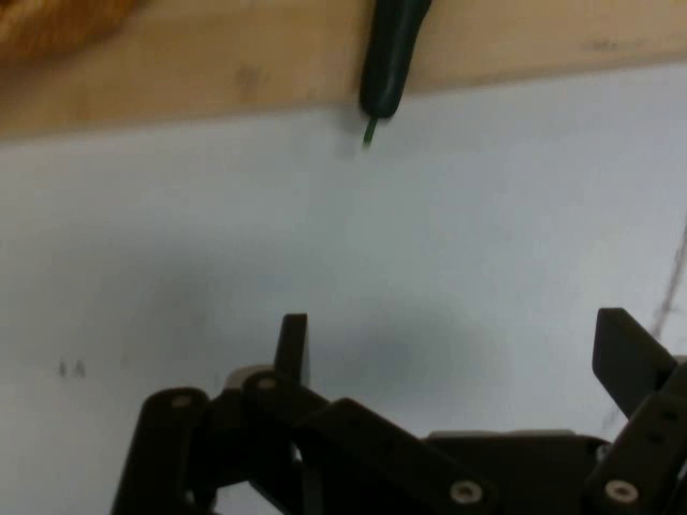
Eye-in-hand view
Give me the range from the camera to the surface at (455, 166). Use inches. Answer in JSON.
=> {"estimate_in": 12.4}
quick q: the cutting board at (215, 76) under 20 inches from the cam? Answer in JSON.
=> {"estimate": true}
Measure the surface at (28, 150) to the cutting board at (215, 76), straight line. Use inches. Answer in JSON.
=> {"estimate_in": 4.1}
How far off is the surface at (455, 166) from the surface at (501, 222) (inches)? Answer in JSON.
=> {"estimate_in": 1.4}
